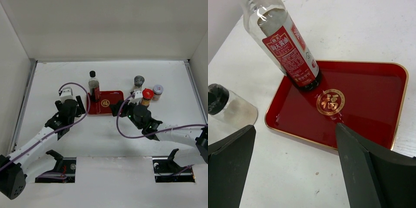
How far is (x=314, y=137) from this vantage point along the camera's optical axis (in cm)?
30.4

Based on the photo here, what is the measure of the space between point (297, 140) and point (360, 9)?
33.9cm

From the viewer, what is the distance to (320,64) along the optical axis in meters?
0.363

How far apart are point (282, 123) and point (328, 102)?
101mm

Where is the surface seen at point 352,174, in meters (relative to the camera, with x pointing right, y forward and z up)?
(0.024, 0.104, -0.043)

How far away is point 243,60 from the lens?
0.510m

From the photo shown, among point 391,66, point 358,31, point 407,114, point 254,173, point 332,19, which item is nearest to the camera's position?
point 407,114

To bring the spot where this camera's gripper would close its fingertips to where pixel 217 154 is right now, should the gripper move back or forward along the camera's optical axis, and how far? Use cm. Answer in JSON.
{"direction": "back", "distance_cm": 6.8}

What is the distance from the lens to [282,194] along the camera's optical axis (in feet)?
0.922

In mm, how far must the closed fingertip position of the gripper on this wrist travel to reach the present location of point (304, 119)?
182

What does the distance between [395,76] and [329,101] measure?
119 mm

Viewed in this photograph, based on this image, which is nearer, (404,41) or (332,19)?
(404,41)

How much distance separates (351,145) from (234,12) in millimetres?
805

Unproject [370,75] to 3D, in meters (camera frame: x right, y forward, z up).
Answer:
(0.105, 0.319, 0.052)

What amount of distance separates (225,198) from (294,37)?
8.67 inches

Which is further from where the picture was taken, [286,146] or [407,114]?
[286,146]

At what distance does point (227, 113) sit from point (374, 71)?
287 millimetres

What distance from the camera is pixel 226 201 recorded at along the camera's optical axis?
0.088 meters

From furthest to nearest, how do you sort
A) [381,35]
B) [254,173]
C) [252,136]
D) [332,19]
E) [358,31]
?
[332,19], [358,31], [381,35], [254,173], [252,136]

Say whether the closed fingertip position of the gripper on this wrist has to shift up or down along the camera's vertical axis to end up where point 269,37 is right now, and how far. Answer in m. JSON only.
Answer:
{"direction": "up", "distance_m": 0.112}

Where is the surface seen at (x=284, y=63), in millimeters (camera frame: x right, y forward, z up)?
(-45, 272, 66)

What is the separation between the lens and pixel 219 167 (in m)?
0.082

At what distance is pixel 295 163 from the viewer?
0.298 m

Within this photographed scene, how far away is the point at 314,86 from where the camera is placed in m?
0.343

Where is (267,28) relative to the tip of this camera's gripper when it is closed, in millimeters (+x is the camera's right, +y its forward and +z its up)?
(-43, 72, 121)

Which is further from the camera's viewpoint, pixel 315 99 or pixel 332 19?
pixel 332 19

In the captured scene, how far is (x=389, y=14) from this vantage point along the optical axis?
1.212ft
